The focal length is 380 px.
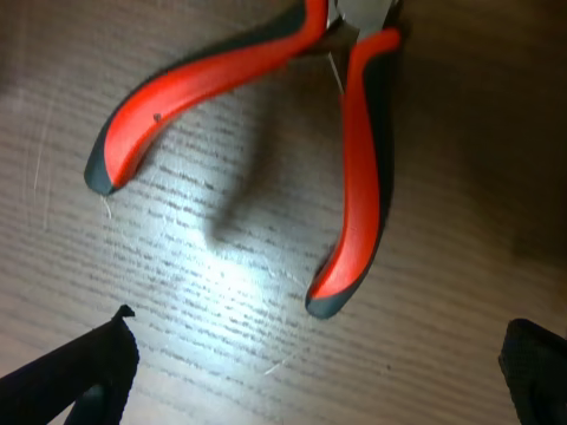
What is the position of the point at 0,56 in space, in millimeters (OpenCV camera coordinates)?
(-79, -44, 114)

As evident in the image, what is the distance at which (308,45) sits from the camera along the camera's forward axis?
0.092m

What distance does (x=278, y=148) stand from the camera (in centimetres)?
11.1

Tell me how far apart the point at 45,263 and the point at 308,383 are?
101mm

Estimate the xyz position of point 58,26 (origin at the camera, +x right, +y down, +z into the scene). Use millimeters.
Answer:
(-61, -51, 109)

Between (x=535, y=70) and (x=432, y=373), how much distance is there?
101 millimetres

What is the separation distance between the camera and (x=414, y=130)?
10.4cm

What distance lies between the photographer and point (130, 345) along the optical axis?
0.098 meters

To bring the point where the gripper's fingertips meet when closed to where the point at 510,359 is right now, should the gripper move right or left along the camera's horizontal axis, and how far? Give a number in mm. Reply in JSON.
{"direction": "right", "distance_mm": 47}

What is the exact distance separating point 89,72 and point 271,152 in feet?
0.183

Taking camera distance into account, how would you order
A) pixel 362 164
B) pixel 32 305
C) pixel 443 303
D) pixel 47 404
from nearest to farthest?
pixel 47 404 < pixel 362 164 < pixel 443 303 < pixel 32 305

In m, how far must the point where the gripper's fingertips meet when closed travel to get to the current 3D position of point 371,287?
0.036

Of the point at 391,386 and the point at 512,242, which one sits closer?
the point at 512,242

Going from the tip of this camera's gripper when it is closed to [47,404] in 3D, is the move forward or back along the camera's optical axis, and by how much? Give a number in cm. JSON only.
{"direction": "back", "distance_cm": 2.4}

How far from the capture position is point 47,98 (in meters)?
0.117

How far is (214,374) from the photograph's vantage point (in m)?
0.145

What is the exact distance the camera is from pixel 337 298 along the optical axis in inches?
4.38

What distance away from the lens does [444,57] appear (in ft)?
0.315

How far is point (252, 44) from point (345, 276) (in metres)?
0.066

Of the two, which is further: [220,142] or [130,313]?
[130,313]

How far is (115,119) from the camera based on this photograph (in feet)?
0.338

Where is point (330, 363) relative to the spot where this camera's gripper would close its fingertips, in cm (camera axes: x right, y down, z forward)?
(0.9, 1.9, 4.1)

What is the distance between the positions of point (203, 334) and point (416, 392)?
7.9 cm

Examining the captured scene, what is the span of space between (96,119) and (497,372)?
0.153m

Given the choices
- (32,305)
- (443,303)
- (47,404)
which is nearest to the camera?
(47,404)

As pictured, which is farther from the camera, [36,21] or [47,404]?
[36,21]

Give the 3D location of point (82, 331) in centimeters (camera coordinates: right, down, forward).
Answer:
(-7.3, 4.4, 14.7)
